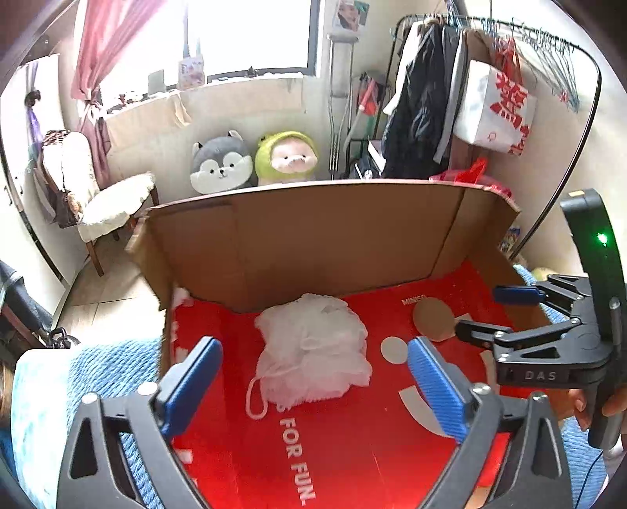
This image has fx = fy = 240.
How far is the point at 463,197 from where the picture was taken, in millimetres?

The depth is 196mm.

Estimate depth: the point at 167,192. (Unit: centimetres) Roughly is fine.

Looks like 143cm.

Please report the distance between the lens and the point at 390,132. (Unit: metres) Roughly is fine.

It's about 0.79m away.

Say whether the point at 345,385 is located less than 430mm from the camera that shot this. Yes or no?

Yes

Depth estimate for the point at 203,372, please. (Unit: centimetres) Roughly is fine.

About 9cm.

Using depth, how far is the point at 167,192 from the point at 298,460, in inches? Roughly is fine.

It's about 71in.

